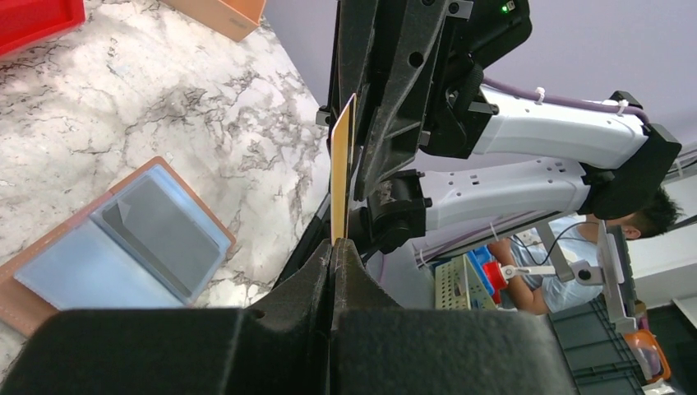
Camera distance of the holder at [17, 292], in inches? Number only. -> 7.4
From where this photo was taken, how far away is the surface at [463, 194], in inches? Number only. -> 16.8
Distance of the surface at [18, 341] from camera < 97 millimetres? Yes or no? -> No
